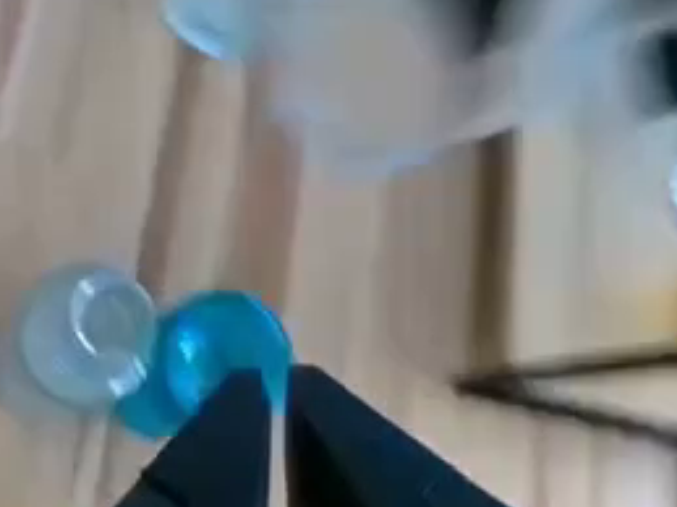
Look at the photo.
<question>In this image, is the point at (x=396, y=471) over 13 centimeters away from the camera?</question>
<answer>no</answer>
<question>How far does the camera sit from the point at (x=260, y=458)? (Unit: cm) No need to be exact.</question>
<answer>~8 centimeters</answer>
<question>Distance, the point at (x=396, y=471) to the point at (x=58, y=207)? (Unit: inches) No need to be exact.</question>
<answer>~15 inches</answer>
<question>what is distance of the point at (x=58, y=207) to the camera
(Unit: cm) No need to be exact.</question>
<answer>~42 centimeters</answer>
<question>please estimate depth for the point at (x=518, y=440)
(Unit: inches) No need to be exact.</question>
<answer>~21 inches</answer>
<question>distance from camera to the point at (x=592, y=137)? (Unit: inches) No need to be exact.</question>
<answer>~22 inches</answer>
